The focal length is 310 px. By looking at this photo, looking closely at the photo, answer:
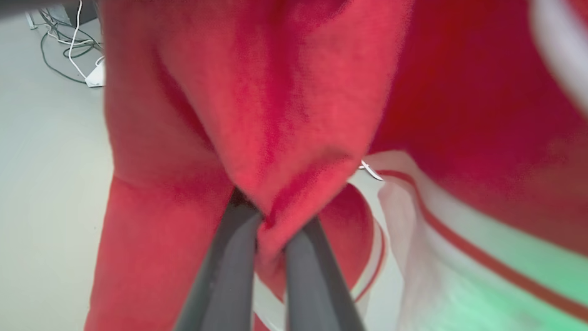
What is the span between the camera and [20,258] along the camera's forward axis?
0.566 m

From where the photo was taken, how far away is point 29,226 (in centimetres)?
59.7

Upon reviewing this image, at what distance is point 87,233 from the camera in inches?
24.28

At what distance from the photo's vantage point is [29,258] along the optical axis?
56.7cm
